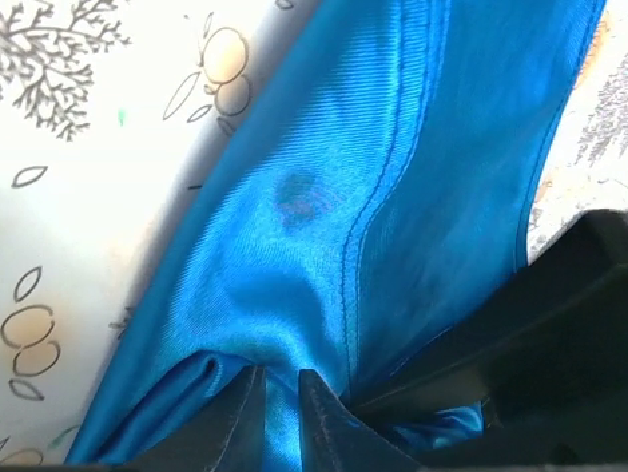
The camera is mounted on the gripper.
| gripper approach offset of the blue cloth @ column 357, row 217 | 36 millimeters |
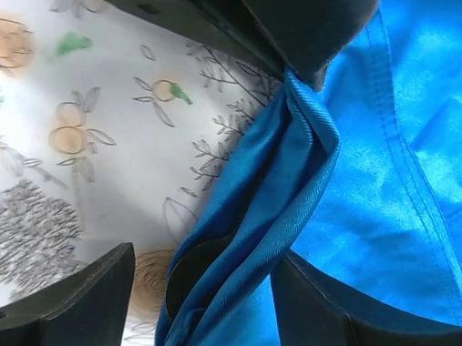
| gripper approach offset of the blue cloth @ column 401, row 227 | 16 millimeters |
